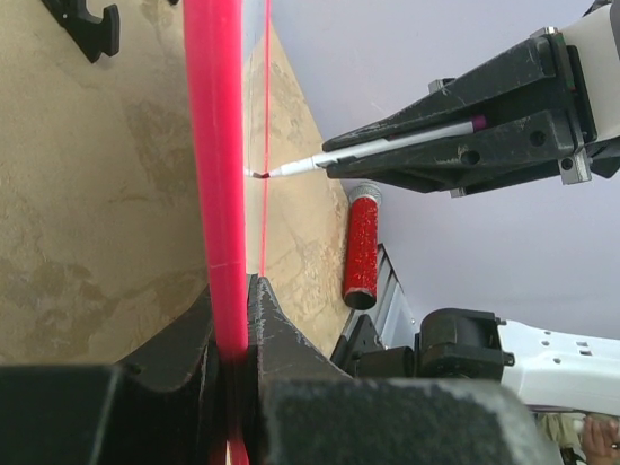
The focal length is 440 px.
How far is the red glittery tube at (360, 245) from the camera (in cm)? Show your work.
Actual size ≈ 4.1 cm
Opposite edges: (346, 245), (376, 246)
Size in the image = √((376 - 346)² + (246 - 245)²) = 30 px
Distance = focal length × actual size / size in the image = 440 × 4.1 / 30 = 60.1 cm
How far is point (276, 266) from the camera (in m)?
0.424
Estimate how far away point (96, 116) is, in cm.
28.4
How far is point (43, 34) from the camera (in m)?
0.268
